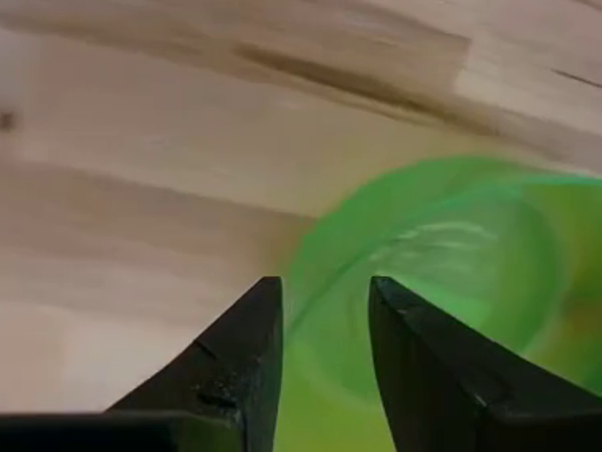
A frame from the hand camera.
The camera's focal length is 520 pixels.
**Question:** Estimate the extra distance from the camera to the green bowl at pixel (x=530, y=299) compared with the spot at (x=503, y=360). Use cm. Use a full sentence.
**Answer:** The additional distance from the camera to the green bowl at pixel (x=530, y=299), beyond the spot at (x=503, y=360), is 8.9cm.

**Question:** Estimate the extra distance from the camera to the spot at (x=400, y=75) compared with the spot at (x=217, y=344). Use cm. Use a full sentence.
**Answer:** The additional distance from the camera to the spot at (x=400, y=75), beyond the spot at (x=217, y=344), is 6.7cm.

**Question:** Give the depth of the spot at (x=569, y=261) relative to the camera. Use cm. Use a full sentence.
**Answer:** The camera depth at the spot at (x=569, y=261) is 15.4cm.

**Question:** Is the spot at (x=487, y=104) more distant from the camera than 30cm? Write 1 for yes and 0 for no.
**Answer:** 0

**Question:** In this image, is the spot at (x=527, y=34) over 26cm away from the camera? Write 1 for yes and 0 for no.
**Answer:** 0

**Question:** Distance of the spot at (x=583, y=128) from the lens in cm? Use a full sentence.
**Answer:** The spot at (x=583, y=128) has a depth from the camera of 15.5cm.

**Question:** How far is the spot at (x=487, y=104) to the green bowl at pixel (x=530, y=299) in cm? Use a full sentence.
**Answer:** Going straight from the spot at (x=487, y=104) to the green bowl at pixel (x=530, y=299) covers 6.0cm.

